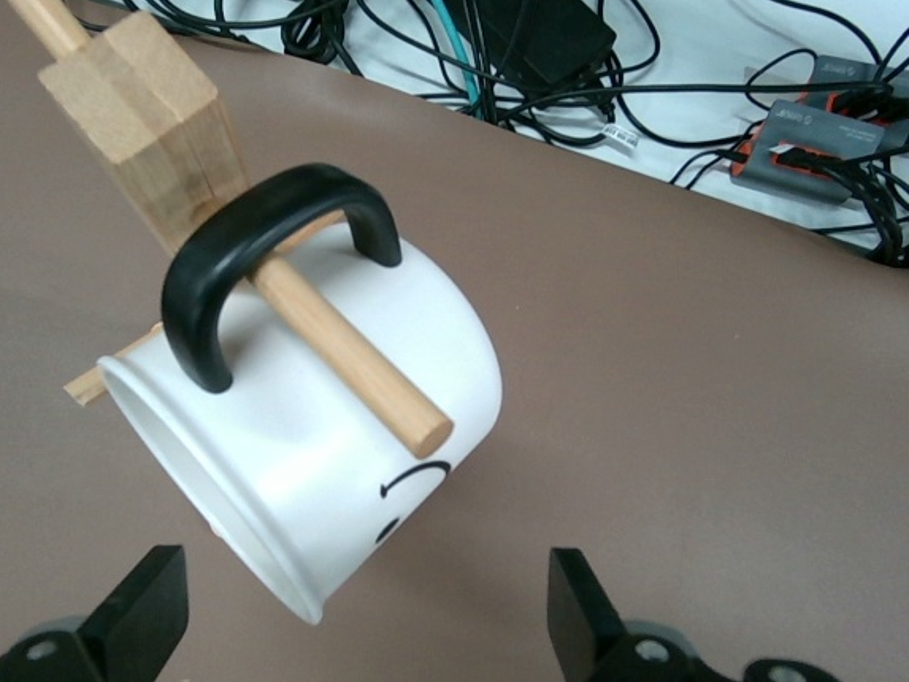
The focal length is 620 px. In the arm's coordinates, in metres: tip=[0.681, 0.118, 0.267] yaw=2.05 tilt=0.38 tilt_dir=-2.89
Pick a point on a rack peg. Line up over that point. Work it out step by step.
Rack peg: at (340, 351)
Spot straight below the gripper: (367, 579)
Offset right in the picture ≈ -0.006 m
Offset up in the picture ≈ 0.047 m
Picture right, in the arm's axes = (cos(yaw), sin(yaw)) = (cos(2.05), sin(2.05)) = (-0.461, 0.887)
Picture up, in the arm's axes = (-sin(yaw), cos(yaw)) = (-0.887, -0.461)
Move = offset right × picture right + offset up × picture up = -0.006 × (-0.461, 0.887) + 0.047 × (-0.887, -0.461) = (-0.039, -0.027) m
New position = tip + move = (0.681, 0.118) + (-0.039, -0.027) = (0.642, 0.091) m
Distance to move = √((-0.039)² + (-0.027)²) = 0.047 m
Lined up before moving (within 0.02 m)? 0.047 ≥ 0.02, so no
